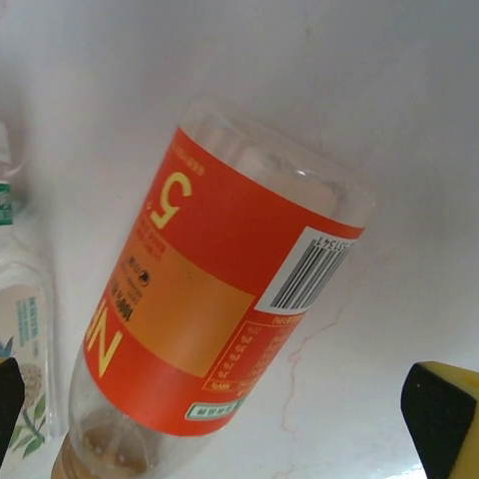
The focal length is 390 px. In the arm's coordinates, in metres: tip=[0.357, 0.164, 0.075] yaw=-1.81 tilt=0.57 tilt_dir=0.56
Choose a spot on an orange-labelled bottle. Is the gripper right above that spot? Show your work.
Orange-labelled bottle: at (209, 299)
Spot straight below the gripper: (223, 369)
Error right in the image: about -0.002 m
Error up in the image: about 0.019 m
Image right, in the arm's axes = (cos(yaw), sin(yaw)) = (cos(-1.81), sin(-1.81)) = (-0.237, -0.972)
Image up, in the arm's axes = (-sin(yaw), cos(yaw)) = (0.972, -0.237)
Move = error right * image right + error up * image up = -0.002 * (-0.237, -0.972) + 0.019 * (0.972, -0.237) = (0.019, -0.003) m
New position = tip + move = (0.357, 0.164) + (0.019, -0.003) = (0.376, 0.161) m
Length of the move = sqrt(0.019^2 + (-0.003)^2) = 0.019 m
Lined up (within 0.02 m)? 0.019 < 0.02, so yes
